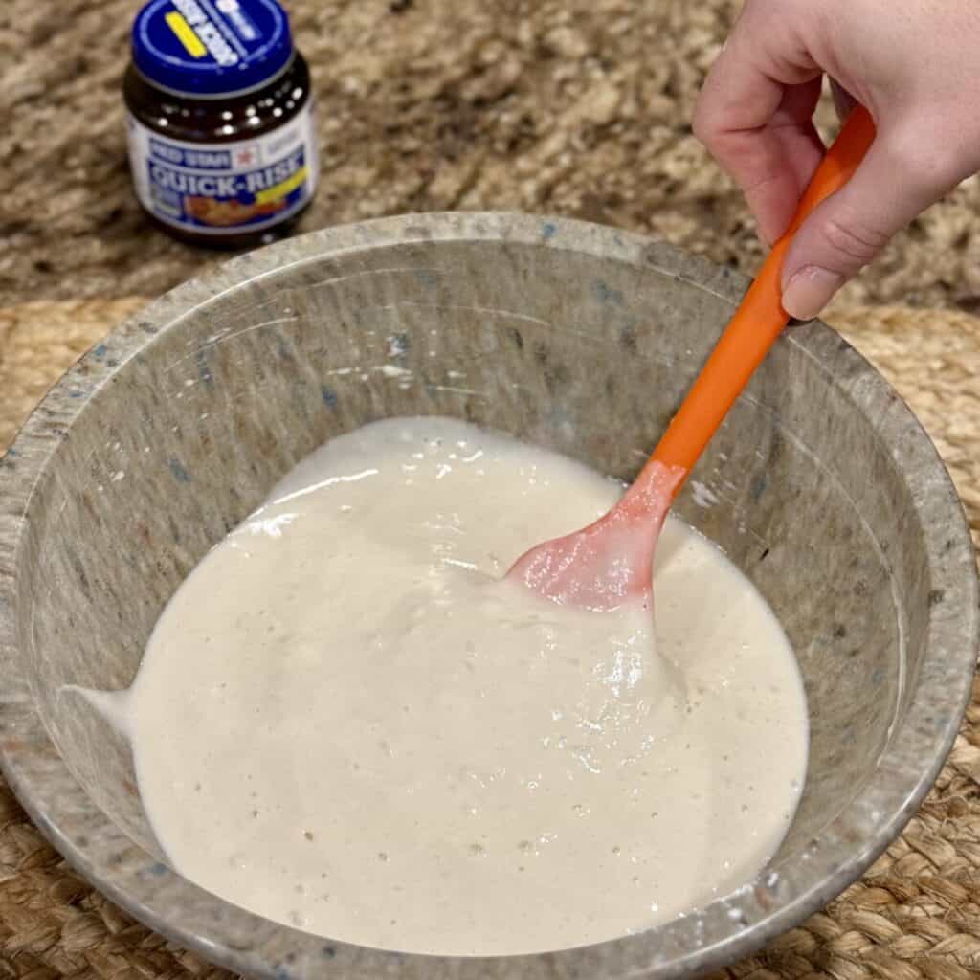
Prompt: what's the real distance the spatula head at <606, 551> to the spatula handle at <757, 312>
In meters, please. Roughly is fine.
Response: 0.08 meters

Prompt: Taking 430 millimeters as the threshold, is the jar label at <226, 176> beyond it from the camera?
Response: yep

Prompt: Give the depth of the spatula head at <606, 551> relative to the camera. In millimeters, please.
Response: 712 millimeters

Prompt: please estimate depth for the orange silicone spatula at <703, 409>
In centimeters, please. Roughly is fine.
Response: 71 centimeters

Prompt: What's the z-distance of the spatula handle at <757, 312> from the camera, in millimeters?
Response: 693 millimeters

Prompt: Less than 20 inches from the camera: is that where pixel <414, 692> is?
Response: nope

